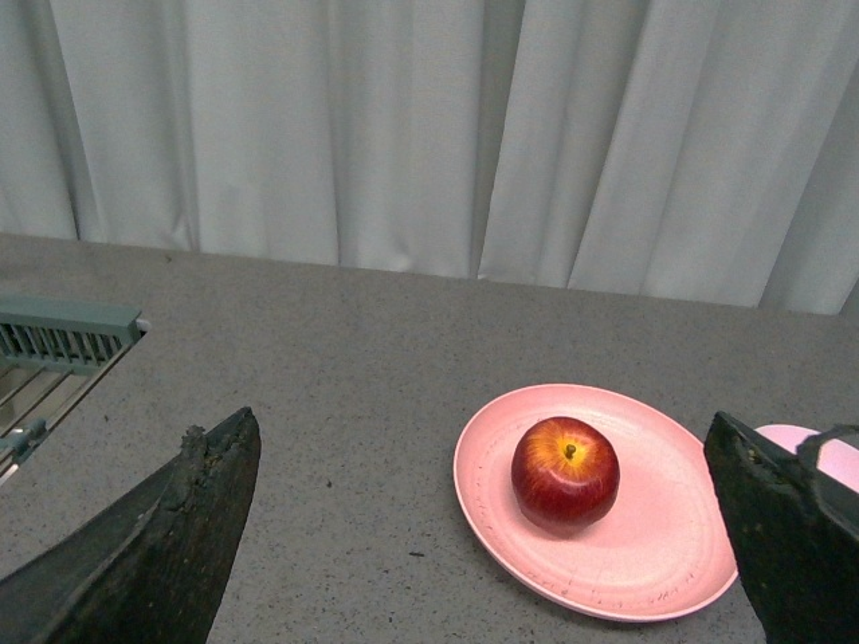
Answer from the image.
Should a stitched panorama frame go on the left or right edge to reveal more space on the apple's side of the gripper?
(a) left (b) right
(b) right
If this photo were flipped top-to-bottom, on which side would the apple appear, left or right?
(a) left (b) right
(b) right
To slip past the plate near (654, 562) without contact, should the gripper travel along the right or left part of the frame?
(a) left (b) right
(a) left
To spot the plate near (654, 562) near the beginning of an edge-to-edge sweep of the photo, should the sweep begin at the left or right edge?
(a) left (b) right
(b) right
